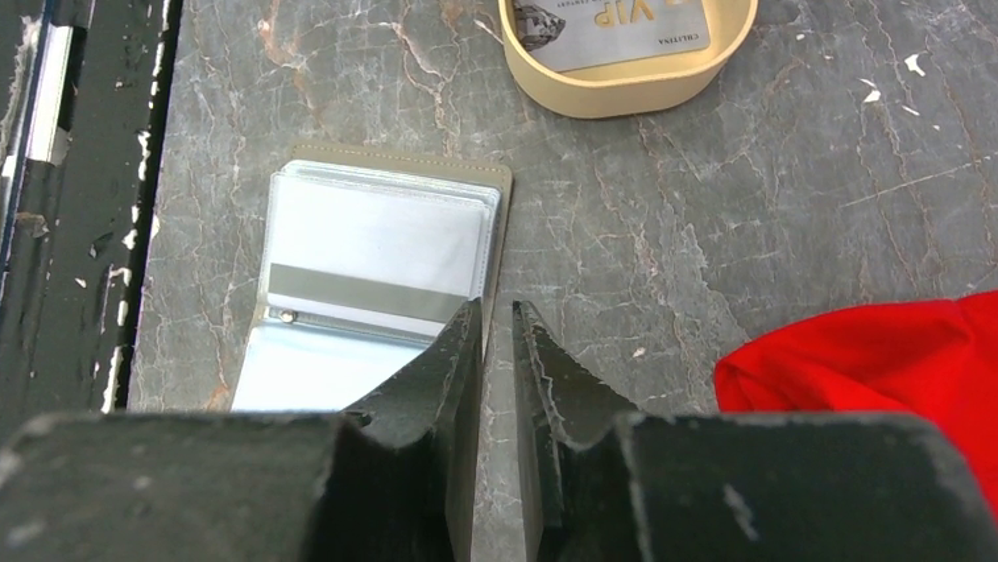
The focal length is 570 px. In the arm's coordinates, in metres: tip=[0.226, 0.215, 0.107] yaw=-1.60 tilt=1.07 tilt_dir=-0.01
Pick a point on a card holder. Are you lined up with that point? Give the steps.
Card holder: pixel (386, 219)
Going straight down, the gripper lands at: (503, 326)
Offset right in the image ≈ -0.048 m
Offset up in the image ≈ 0.044 m
Image right, in the arm's axes = (cos(yaw), sin(yaw)) = (cos(-1.60), sin(-1.60)) = (-0.029, -1.000)
Image up, in the arm's axes = (-sin(yaw), cos(yaw)) = (1.000, -0.029)
Move = offset right * image right + offset up * image up = -0.048 * (-0.029, -1.000) + 0.044 * (1.000, -0.029) = (0.045, 0.047) m
Target = tip + move = (0.226, 0.215) + (0.045, 0.047) = (0.271, 0.262) m
Length of the move = sqrt(0.045^2 + 0.047^2) = 0.065 m
Lined up (within 0.02 m)? 0.065 >= 0.02, so no
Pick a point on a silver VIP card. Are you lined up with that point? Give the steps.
Silver VIP card: pixel (608, 8)
Going straight down, the gripper lands at: (503, 326)
Offset right in the image ≈ 0.048 m
Offset up in the image ≈ 0.145 m
Image right, in the arm's axes = (cos(yaw), sin(yaw)) = (cos(-1.60), sin(-1.60)) = (-0.029, -1.000)
Image up, in the arm's axes = (-sin(yaw), cos(yaw)) = (1.000, -0.029)
Move = offset right * image right + offset up * image up = 0.048 * (-0.029, -1.000) + 0.145 * (1.000, -0.029) = (0.144, -0.052) m
Target = tip + move = (0.226, 0.215) + (0.144, -0.052) = (0.370, 0.163) m
Length of the move = sqrt(0.144^2 + (-0.052)^2) = 0.153 m
Lined up (within 0.02 m)? 0.153 >= 0.02, so no
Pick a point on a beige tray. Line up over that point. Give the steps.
Beige tray: pixel (638, 86)
Going straight down, the gripper lands at: (503, 326)
Offset right in the image ≈ 0.053 m
Offset up in the image ≈ 0.091 m
Image right, in the arm's axes = (cos(yaw), sin(yaw)) = (cos(-1.60), sin(-1.60)) = (-0.029, -1.000)
Image up, in the arm's axes = (-sin(yaw), cos(yaw)) = (1.000, -0.029)
Move = offset right * image right + offset up * image up = 0.053 * (-0.029, -1.000) + 0.091 * (1.000, -0.029) = (0.089, -0.056) m
Target = tip + move = (0.226, 0.215) + (0.089, -0.056) = (0.315, 0.159) m
Length of the move = sqrt(0.089^2 + (-0.056)^2) = 0.105 m
Lined up before moving (within 0.02 m)? 0.105 >= 0.02, so no
